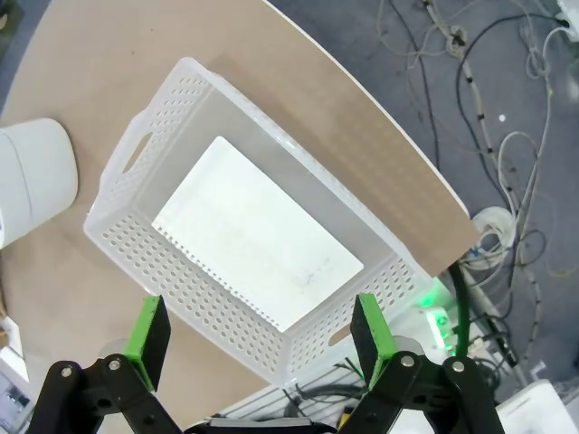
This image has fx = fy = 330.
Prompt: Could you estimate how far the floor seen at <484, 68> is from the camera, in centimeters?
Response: ~94.2 centimeters.

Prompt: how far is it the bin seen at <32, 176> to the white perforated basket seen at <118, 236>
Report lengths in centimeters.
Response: ~12.4 centimeters.

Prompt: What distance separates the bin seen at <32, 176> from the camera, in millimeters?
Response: ~278 millimeters.

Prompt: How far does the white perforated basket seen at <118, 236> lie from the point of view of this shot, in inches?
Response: ~12.9 inches.

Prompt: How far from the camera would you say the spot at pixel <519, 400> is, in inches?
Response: ~19.5 inches.

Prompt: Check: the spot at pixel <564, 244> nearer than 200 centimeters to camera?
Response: Yes.

